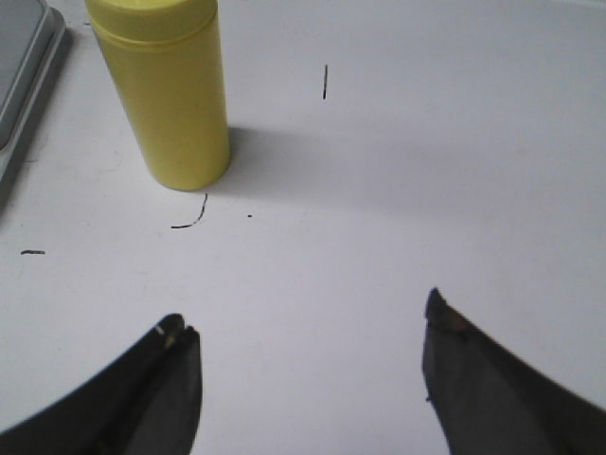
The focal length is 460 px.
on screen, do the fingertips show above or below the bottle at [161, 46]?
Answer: below
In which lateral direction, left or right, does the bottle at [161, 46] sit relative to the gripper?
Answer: left
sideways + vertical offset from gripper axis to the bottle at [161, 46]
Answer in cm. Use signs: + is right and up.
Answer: -7, 7
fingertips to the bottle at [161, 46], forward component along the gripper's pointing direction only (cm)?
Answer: 14
